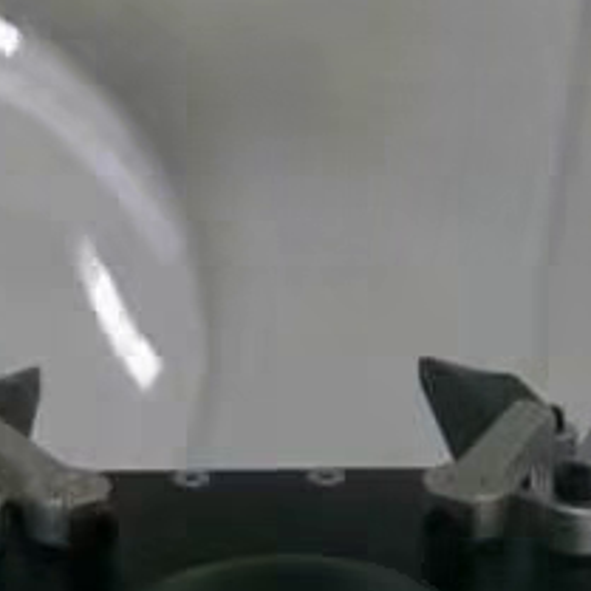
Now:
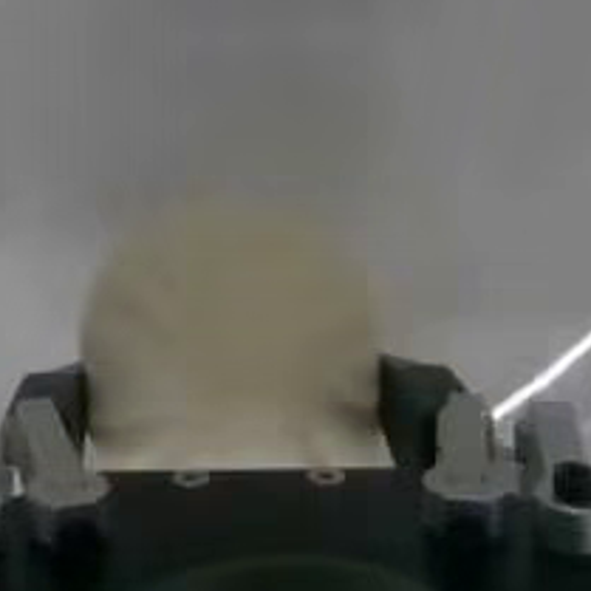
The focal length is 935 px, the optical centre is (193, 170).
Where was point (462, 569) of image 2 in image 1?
on the gripper
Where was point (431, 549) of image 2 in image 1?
on the gripper
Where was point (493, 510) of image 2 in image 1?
on the gripper
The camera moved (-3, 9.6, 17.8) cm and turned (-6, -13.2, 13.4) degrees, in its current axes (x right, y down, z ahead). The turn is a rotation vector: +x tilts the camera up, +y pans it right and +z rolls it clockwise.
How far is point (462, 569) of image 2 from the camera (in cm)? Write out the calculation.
In image 1: it moves with the camera, so can't triangulate
Depth ~ 14.3 cm
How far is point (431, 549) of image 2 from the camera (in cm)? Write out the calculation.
In image 1: it moves with the camera, so can't triangulate
Depth ~ 14.7 cm
